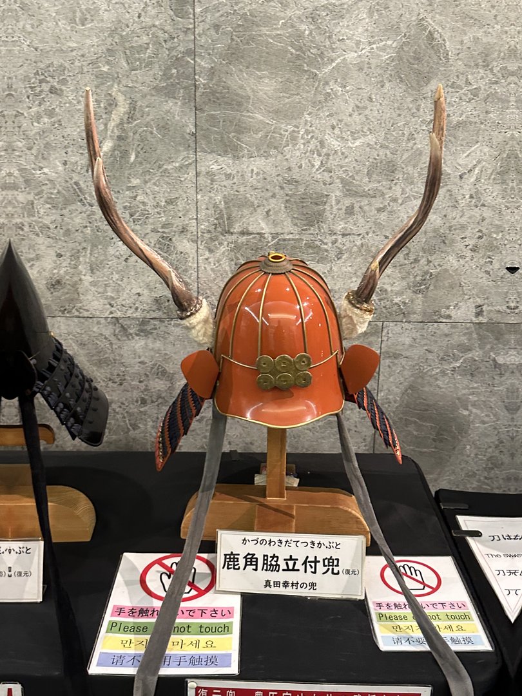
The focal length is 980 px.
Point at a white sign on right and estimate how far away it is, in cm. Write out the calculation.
Location: (432, 599)
Edge pixels: (365, 580), (490, 644)
Apparent size = sqrt((490 - 365)**2 + (644 - 580)**2) = 140 px
Actual size ~ 24.1 cm
Distance from the camera = focal length * actual size / apparent size = 980 * 24.1 / 140 = 168.7 cm
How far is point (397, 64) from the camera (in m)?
1.938
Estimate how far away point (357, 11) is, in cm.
191.0
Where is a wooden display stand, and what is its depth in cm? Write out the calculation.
Location: (280, 503)
Edge pixels: (189, 501), (357, 507)
Apparent size = sqrt((357 - 189)**2 + (507 - 501)**2) = 168 px
Actual size ~ 31.2 cm
Distance from the camera = focal length * actual size / apparent size = 980 * 31.2 / 168 = 182.0 cm
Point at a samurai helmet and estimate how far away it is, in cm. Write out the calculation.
Location: (274, 316)
Edge pixels: (176, 305), (366, 324)
Apparent size = sqrt((366 - 176)**2 + (324 - 305)**2) = 191 px
Actual size ~ 31.8 cm
Distance from the camera = focal length * actual size / apparent size = 980 * 31.8 / 191 = 163.2 cm
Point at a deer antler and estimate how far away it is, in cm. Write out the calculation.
Location: (138, 248)
Edge pixels: (86, 89), (207, 344)
Apparent size = sqrt((207 - 86)**2 + (344 - 89)**2) = 282 px
Actual size ~ 48.7 cm
Distance from the camera = focal length * actual size / apparent size = 980 * 48.7 / 282 = 169.2 cm
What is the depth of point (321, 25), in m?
1.916
